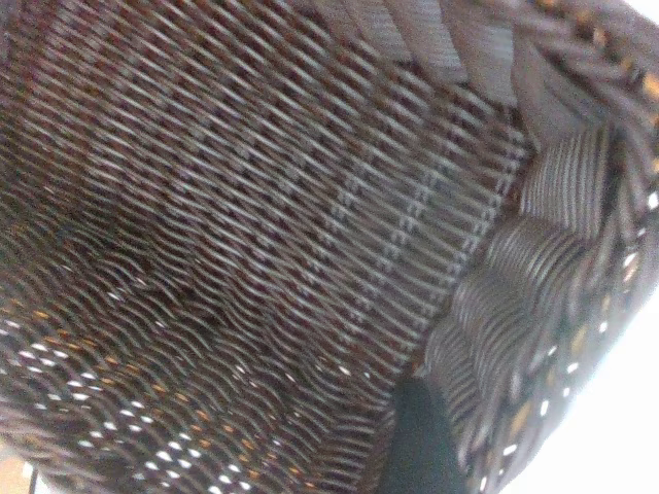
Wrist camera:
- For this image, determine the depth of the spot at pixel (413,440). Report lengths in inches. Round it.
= 4
